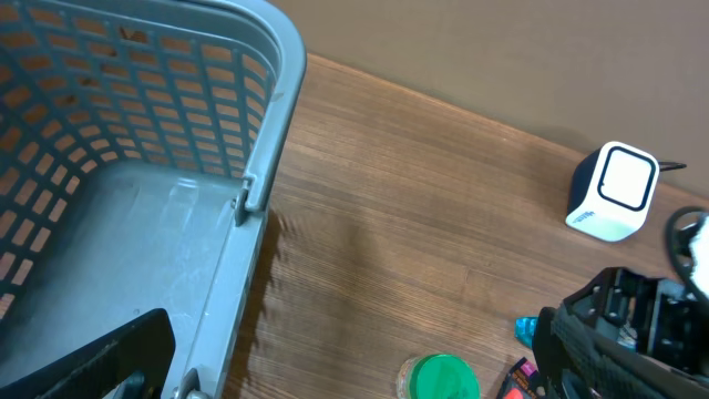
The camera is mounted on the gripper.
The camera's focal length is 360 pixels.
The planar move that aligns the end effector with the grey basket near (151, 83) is 0.191m left and 0.024m up.
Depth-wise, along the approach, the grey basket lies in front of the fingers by 0.278m.
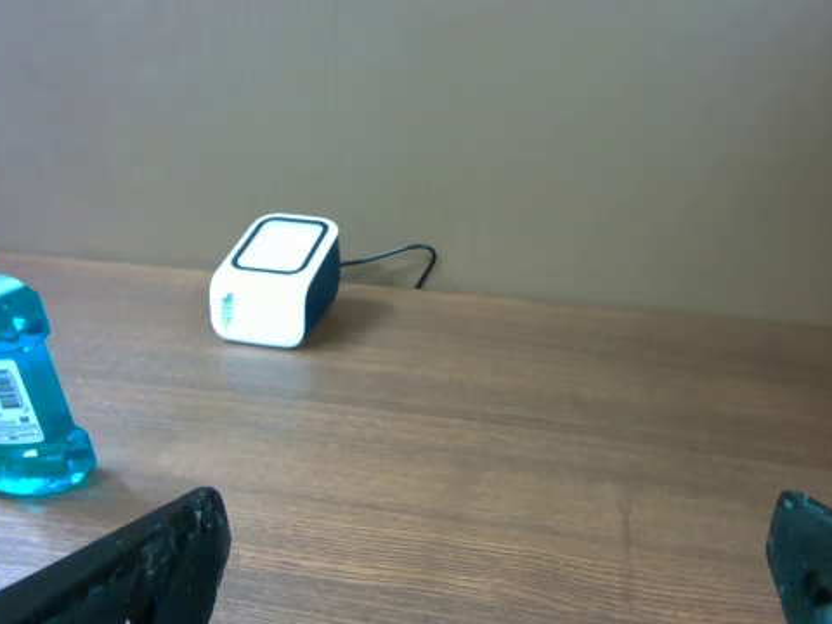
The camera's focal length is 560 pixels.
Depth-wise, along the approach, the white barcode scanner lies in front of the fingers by 0.387m.
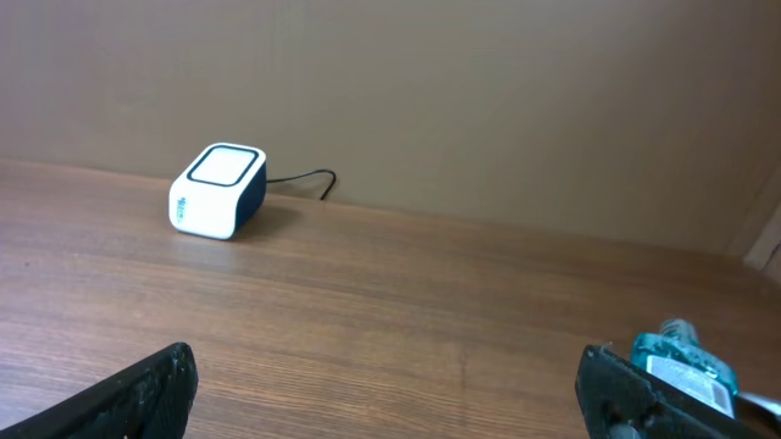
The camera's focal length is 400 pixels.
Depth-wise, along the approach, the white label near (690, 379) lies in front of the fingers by 0.164m.
